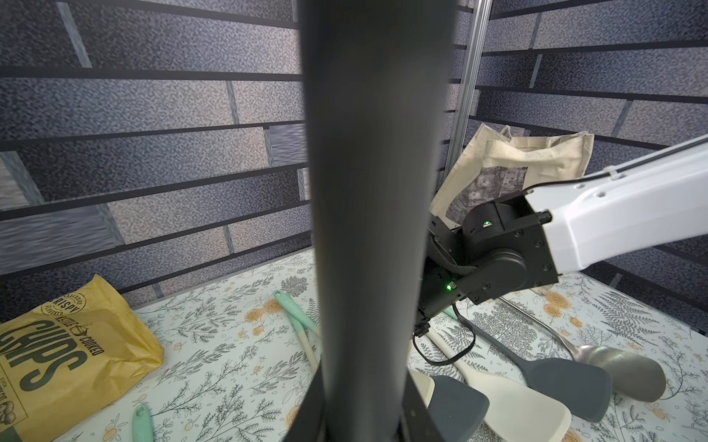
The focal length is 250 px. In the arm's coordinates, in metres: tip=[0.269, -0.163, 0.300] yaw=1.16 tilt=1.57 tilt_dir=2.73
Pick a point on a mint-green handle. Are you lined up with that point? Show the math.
Mint-green handle: pixel (141, 416)
Where the gripper would land if lowered straight down: below the picture
Offset right in the picture: about -0.280 m
Offset up in the picture: about 0.116 m
Picture right, in the arm's axes = (cos(yaw), sin(yaw)) = (cos(1.16), sin(1.16)) = (0.399, 0.917)
Picture up, in the arm's axes = (-sin(yaw), cos(yaw)) = (-0.917, 0.399)
Move = offset right * picture right + offset up * picture up = -0.280 * (0.399, 0.917) + 0.116 * (-0.917, 0.399) = (-0.218, -0.210) m
Goal = tip + move = (0.269, -0.163) + (-0.218, -0.210) = (0.051, -0.373) m
Distance to move = sqrt((-0.218)^2 + (-0.210)^2) = 0.303 m
Lined up (within 0.02 m)? 0.303 >= 0.02, so no
